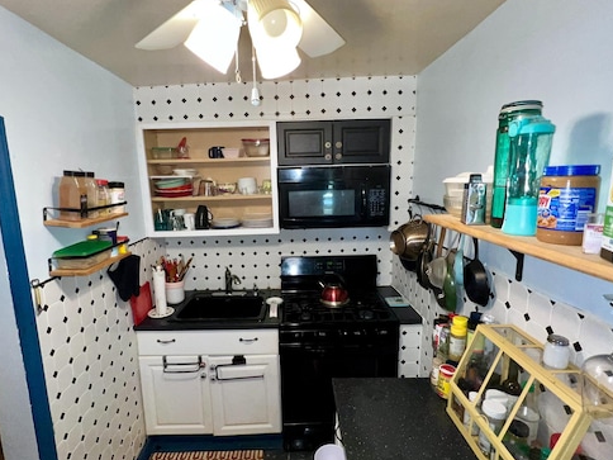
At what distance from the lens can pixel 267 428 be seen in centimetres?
203

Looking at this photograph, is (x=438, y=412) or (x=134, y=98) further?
(x=134, y=98)

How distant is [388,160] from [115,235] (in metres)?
1.63

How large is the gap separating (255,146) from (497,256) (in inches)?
59.7

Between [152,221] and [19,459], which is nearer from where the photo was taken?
[19,459]

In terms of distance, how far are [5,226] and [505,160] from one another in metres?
1.60

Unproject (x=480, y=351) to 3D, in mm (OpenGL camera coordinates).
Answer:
(629, -445, -1190)

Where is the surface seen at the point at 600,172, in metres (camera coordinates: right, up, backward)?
(0.73, 0.14, -0.83)

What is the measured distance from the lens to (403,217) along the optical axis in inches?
88.1

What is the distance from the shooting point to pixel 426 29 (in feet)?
4.59

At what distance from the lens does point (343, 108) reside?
2148 mm

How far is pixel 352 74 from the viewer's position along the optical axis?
2.04m

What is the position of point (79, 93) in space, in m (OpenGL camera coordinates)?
(-1.09, 0.65, -1.49)

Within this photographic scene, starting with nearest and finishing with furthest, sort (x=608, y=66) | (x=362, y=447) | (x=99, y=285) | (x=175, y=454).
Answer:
(x=608, y=66)
(x=362, y=447)
(x=99, y=285)
(x=175, y=454)

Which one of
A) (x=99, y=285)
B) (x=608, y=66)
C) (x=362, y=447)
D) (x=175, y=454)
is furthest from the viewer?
(x=175, y=454)

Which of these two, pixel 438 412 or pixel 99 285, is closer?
pixel 438 412

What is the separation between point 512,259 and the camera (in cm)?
119

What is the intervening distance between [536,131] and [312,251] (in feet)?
5.67

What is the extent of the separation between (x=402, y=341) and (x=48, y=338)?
1796mm

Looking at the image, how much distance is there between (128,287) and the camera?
5.56 feet

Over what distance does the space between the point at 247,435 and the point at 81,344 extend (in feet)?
3.99

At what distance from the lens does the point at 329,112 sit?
2144mm

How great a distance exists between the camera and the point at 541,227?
74 centimetres
